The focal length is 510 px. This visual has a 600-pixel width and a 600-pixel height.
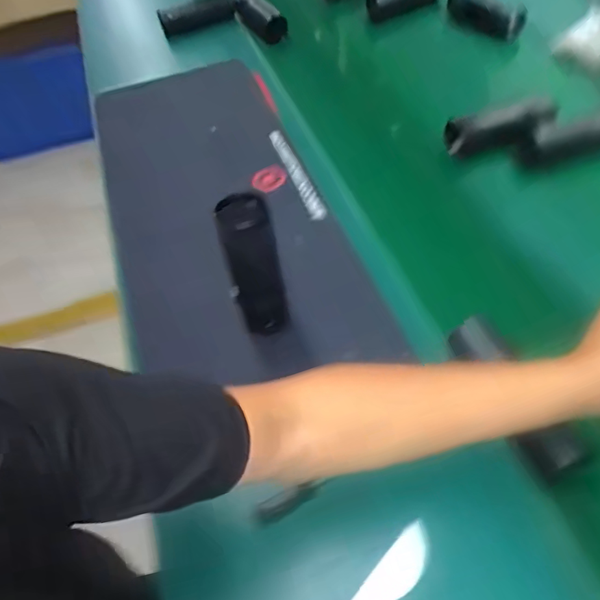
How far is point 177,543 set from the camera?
0.514m

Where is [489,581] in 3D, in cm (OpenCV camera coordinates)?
(17.6, 26.1, 47.0)

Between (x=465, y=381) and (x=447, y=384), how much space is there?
14 mm

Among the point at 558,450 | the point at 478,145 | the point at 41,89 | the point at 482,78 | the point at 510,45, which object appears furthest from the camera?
the point at 482,78

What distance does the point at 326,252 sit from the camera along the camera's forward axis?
76.2 centimetres

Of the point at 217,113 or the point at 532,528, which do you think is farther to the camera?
the point at 217,113

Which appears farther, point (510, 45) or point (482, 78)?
point (482, 78)

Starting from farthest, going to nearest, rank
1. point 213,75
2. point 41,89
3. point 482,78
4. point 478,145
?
point 482,78 → point 213,75 → point 478,145 → point 41,89

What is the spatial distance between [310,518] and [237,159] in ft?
2.533

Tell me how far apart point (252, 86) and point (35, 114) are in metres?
0.351

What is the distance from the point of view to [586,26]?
38.37 inches

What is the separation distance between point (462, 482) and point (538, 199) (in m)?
0.523

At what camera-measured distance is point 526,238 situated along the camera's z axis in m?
0.854

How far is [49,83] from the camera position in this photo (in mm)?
707

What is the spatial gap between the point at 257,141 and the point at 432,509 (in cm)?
77.0

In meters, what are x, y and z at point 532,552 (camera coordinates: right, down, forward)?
(0.213, 0.232, 0.465)

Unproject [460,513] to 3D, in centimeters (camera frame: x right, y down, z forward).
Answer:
(15.5, 20.7, 49.2)

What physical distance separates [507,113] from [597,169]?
0.166 m

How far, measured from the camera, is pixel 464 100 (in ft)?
4.529

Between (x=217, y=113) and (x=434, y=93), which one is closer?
(x=217, y=113)

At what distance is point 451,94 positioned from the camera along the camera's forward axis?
4.551 ft

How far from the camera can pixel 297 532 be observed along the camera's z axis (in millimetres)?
519

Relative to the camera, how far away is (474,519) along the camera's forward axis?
487 millimetres
